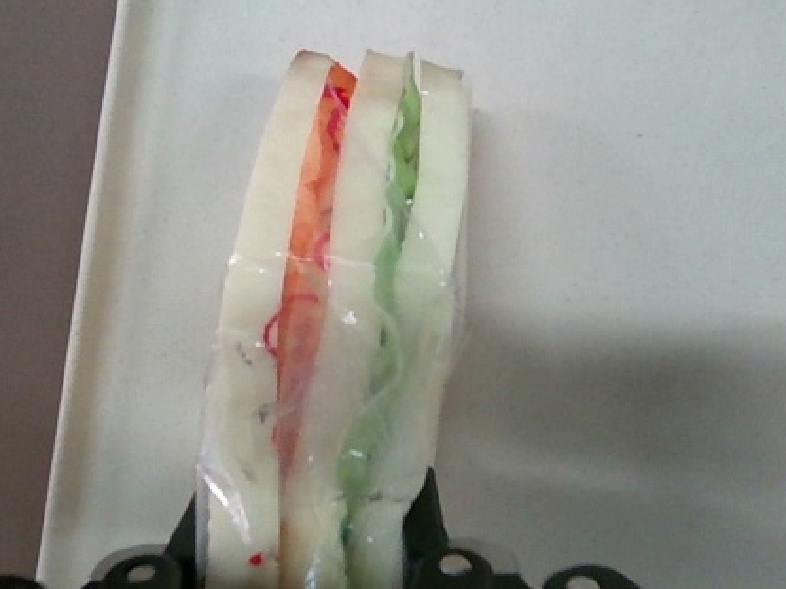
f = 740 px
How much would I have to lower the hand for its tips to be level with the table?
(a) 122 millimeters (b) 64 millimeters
b
